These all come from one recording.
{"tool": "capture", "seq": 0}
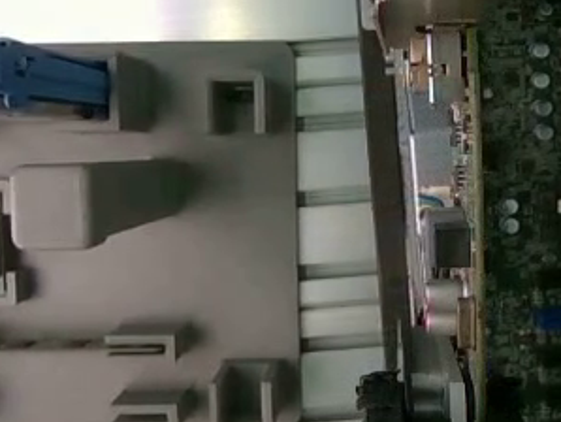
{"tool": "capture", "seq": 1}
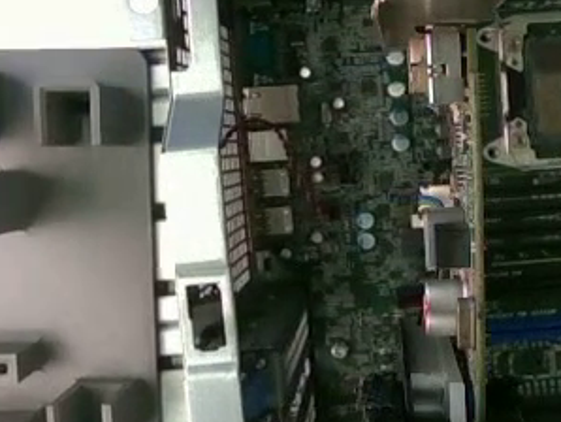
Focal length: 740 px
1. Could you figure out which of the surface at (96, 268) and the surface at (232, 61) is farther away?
the surface at (96, 268)
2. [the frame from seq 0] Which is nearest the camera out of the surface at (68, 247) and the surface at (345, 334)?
the surface at (68, 247)
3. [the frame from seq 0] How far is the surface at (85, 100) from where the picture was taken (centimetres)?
34.2 cm
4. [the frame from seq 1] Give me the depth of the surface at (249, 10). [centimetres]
35.4 cm
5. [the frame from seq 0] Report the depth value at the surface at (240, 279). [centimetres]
40.4 cm
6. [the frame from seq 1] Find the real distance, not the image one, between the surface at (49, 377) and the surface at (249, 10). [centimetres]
21.4 cm
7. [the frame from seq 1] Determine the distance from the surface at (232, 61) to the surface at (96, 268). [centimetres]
13.7 cm
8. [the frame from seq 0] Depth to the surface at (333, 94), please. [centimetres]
39.3 cm
